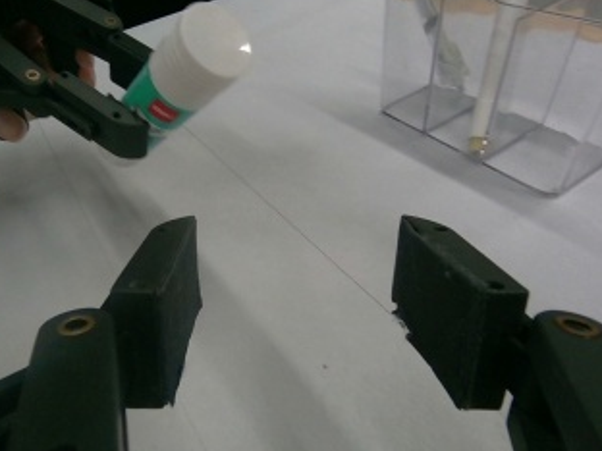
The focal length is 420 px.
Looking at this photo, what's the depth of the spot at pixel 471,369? 76 mm
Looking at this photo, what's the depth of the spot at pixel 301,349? 175 mm
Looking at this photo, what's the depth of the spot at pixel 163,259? 79 mm
